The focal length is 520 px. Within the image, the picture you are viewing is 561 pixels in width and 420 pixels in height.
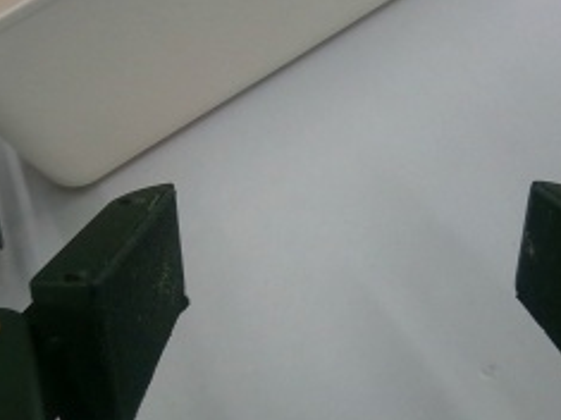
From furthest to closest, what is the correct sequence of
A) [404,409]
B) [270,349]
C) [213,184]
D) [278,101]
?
[278,101] > [213,184] > [270,349] > [404,409]

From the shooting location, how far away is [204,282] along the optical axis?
0.732ft

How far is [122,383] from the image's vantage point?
0.253 ft

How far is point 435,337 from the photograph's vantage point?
17.9 centimetres

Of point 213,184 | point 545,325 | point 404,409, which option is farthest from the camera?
point 213,184

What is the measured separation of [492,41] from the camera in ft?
0.840

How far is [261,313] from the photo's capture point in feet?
0.676

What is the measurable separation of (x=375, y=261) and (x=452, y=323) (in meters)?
0.039

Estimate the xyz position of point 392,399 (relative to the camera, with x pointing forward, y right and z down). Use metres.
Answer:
(0.171, 0.038, 0.064)

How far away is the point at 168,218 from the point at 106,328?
0.030m

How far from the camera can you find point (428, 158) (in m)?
0.226

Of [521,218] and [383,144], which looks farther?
[383,144]

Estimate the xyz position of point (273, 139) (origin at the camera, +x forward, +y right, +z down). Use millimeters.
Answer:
(260, -3, -35)

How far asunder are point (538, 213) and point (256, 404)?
0.127 m

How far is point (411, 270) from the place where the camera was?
19.7 centimetres

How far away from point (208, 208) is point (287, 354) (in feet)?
0.278

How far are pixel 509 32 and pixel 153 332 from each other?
0.242 meters

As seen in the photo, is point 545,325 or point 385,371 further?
point 385,371

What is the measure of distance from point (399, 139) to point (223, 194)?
86 millimetres

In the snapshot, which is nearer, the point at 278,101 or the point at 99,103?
the point at 99,103

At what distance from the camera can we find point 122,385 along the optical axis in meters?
0.077

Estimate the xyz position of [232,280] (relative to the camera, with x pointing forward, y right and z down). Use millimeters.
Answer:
(219, -20, 30)

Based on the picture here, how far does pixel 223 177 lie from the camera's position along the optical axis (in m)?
0.255
